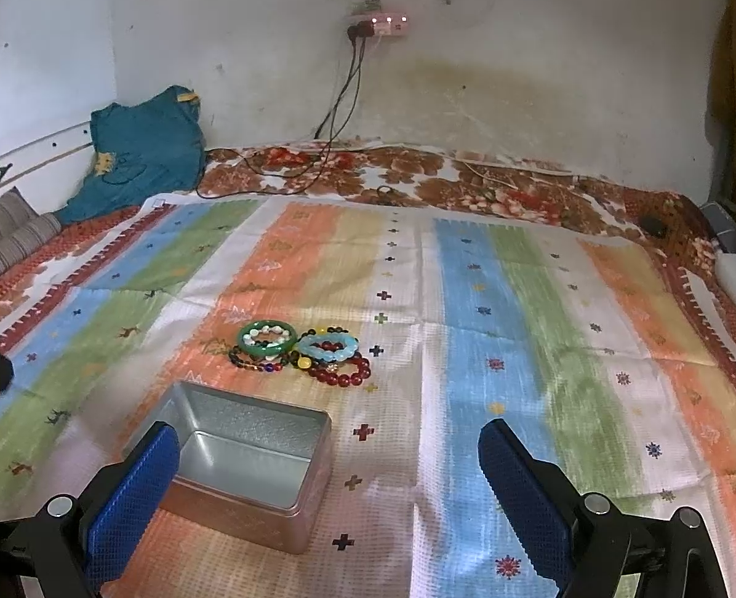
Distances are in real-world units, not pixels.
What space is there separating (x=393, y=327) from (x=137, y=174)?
2.774 ft

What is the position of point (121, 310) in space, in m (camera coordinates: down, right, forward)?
(0.012, -0.356, 0.466)

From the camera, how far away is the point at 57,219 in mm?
708

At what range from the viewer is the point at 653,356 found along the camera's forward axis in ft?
1.454

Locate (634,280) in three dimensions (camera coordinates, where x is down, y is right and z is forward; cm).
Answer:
(-4.6, 54.4, 63.2)

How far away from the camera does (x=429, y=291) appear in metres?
0.539

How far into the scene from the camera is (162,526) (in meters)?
0.227

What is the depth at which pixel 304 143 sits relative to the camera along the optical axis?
3.584 ft

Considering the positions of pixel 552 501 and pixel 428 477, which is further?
pixel 428 477

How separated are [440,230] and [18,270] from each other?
916 mm

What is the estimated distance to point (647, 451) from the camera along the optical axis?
0.306 meters

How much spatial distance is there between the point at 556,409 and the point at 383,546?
243 mm

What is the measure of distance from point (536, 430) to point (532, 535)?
1.016 feet

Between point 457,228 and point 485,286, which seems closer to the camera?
point 485,286

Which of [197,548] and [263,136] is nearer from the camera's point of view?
[197,548]

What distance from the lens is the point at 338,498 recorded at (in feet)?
0.895

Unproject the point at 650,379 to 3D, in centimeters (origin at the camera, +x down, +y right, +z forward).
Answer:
(10.0, 39.0, 40.2)

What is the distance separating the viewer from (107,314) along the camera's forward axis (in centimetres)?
45.7

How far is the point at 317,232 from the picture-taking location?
0.693 metres

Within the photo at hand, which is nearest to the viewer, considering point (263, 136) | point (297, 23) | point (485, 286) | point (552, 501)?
point (552, 501)

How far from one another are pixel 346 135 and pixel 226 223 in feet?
1.781

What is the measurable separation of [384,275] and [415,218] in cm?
26.5

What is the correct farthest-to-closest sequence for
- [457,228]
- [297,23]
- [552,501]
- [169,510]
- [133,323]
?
[297,23] → [457,228] → [133,323] → [169,510] → [552,501]
